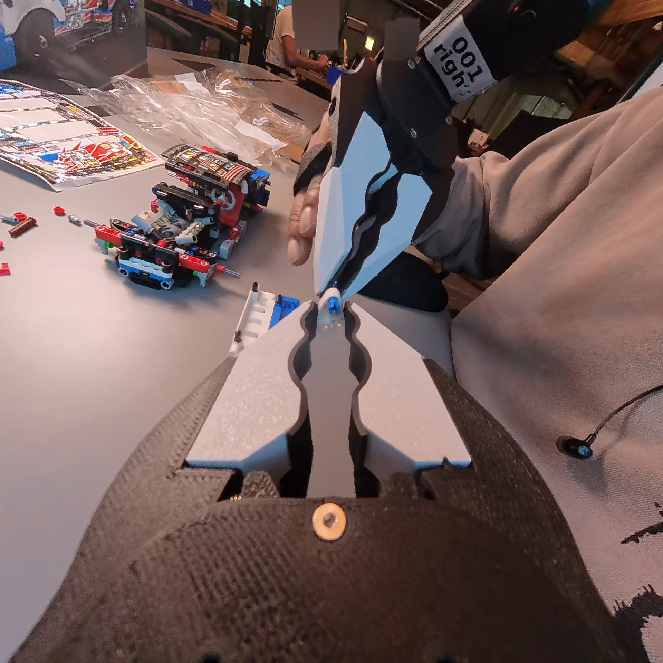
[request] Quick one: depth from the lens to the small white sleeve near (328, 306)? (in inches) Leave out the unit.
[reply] 5.5
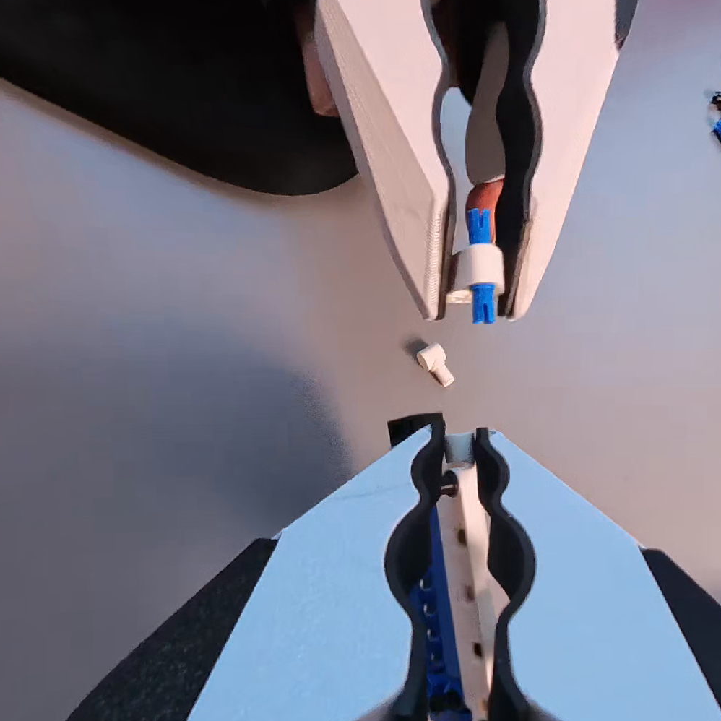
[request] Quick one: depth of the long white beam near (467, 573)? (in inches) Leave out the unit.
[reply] 5.3
